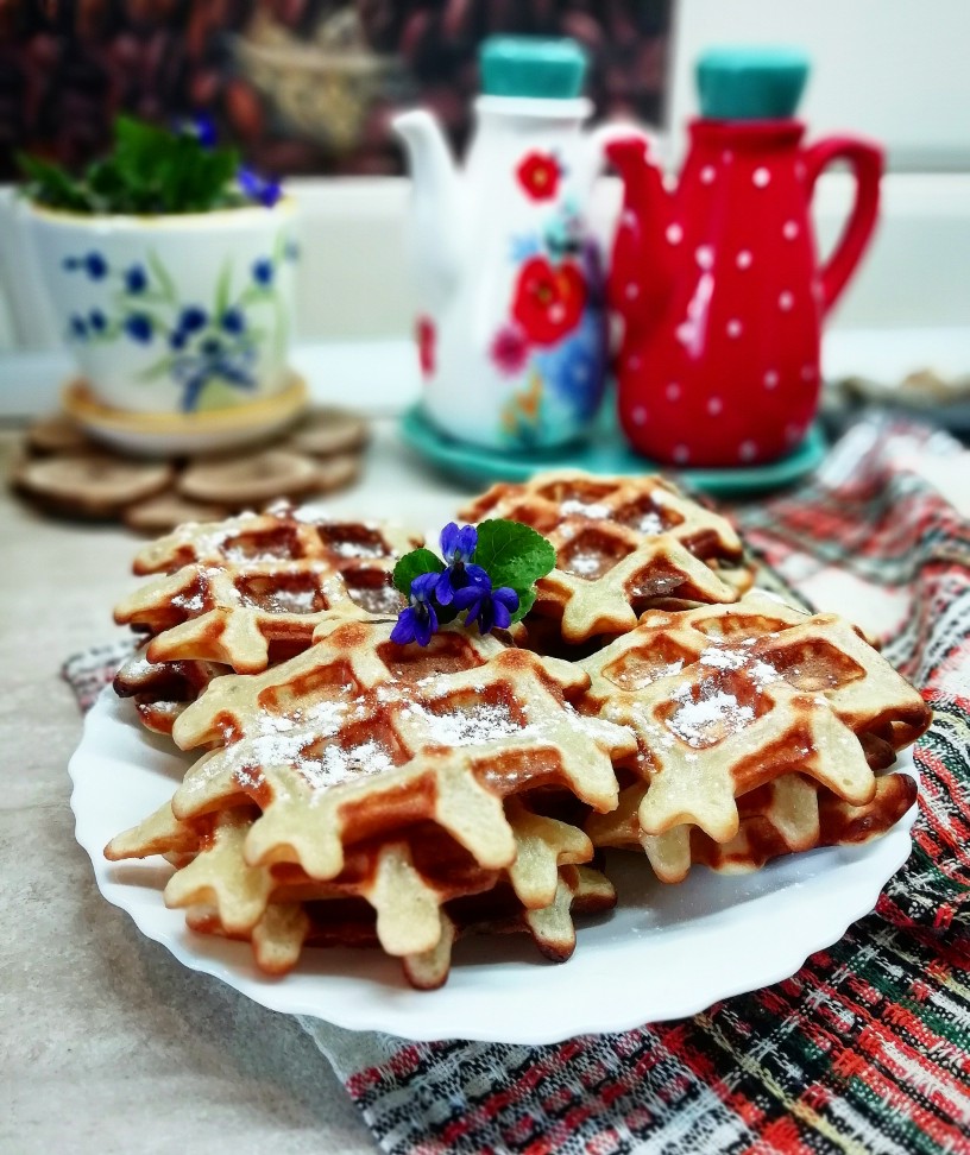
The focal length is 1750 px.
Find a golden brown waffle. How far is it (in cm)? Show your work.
Pixel: (365, 877)
Edges: (105, 852), (600, 895)
Apparent size = sqrt((600 - 105)^2 + (895 - 852)^2) = 497 px
Actual size ≈ 13.6 cm
Depth = focal length * actual size / apparent size = 1750 * 13.6 / 497 = 47.9 cm
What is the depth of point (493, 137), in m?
0.75
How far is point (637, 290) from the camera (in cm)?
75.7
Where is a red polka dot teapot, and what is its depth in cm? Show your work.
Pixel: (732, 271)
Edges: (697, 464), (768, 50)
Apparent size = sqrt((768 - 697)^2 + (464 - 50)^2) = 420 px
Actual size ≈ 17.9 cm
Depth = focal length * actual size / apparent size = 1750 * 17.9 / 420 = 74.6 cm
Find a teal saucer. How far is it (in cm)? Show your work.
Pixel: (600, 456)
Edges: (404, 439), (811, 471)
Apparent size = sqrt((811 - 404)^2 + (471 - 439)^2) = 408 px
Actual size ≈ 18.5 cm
Depth = focal length * actual size / apparent size = 1750 * 18.5 / 408 = 79.4 cm
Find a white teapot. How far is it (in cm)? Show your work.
Pixel: (511, 254)
Edges: (508, 447), (515, 37)
Apparent size = sqrt((515 - 508)^2 + (447 - 37)^2) = 410 px
Actual size ≈ 17.8 cm
Depth = focal length * actual size / apparent size = 1750 * 17.8 / 410 = 76.0 cm
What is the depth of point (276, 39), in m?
0.86
